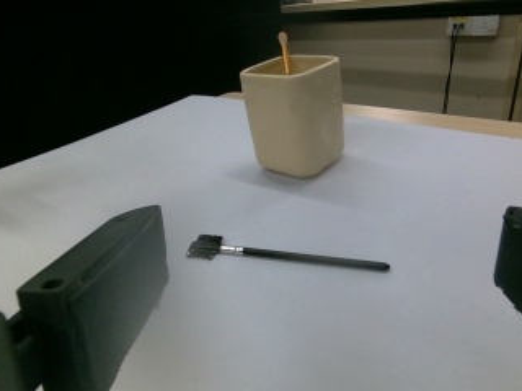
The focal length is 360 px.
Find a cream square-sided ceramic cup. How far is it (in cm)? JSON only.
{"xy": [294, 113], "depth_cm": 33.3}
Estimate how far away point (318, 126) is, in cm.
35.1
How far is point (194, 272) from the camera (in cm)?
27.7
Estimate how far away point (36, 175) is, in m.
0.480
